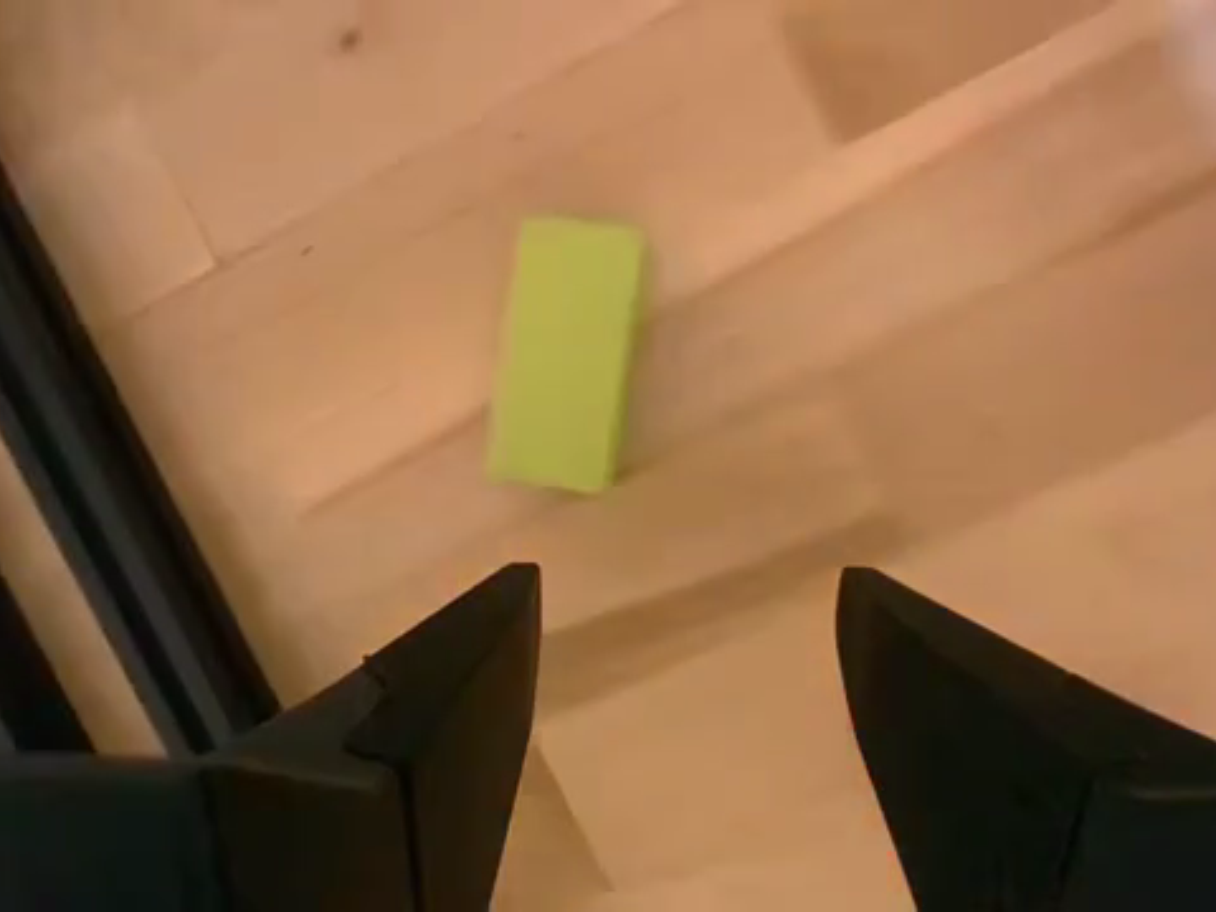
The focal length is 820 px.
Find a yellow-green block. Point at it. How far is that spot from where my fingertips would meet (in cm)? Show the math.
Where the fingertips would meet: pixel (687, 607), depth ≈ 11.0 cm
Yellow-green block: pixel (563, 353), depth ≈ 18.8 cm
Ahead = object depth - fingertip depth = 18.8 - 11.0 = 7.8 cm
Right of the fingertips ≈ -2.1 cm
Down from the fingertips ≈ -4.4 cm
Total distance = √(ahead² + right² + down²) = √(7.8² + (-2.1)² + (-4.4)²) = 9.2 cm
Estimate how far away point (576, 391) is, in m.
0.189
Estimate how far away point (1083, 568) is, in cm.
19.9
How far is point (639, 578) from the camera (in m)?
0.206
